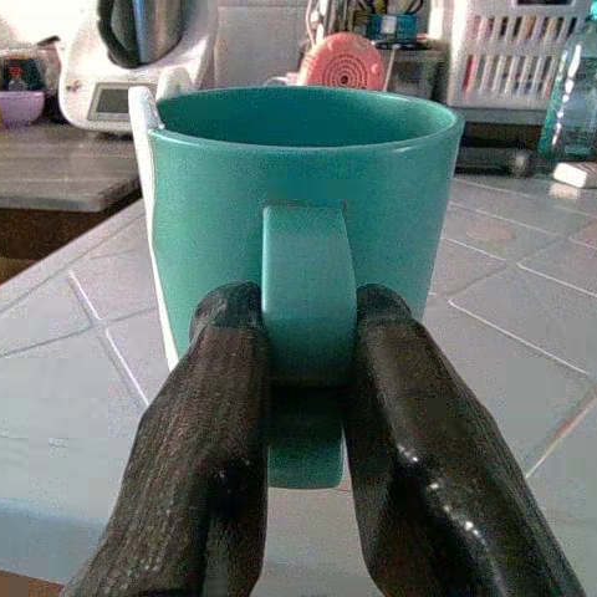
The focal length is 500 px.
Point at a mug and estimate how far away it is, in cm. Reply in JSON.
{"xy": [299, 224], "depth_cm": 9.3}
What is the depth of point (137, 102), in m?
0.123
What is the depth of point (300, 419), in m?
0.086
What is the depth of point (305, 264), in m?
0.085
